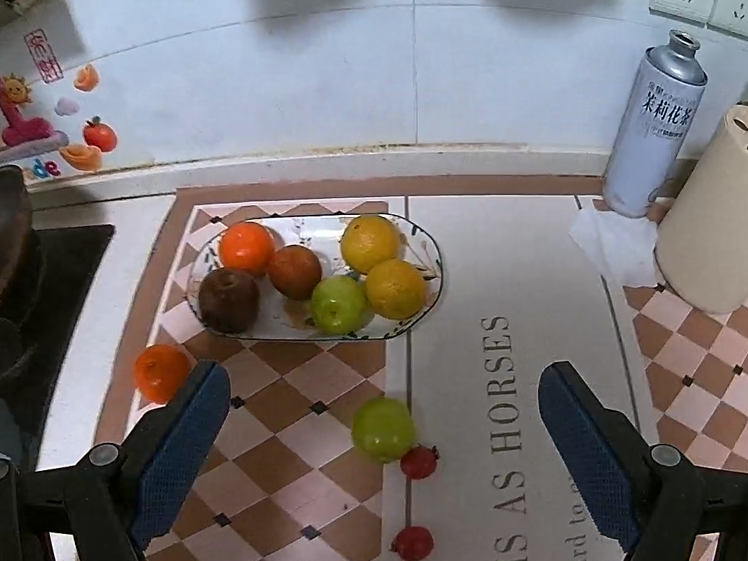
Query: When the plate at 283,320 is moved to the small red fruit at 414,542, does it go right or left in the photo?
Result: right
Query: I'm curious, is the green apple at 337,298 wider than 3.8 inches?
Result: no
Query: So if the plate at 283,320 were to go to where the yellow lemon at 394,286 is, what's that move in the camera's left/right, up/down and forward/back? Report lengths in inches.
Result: right 4.5 inches, then up 1.6 inches, then back 1.7 inches
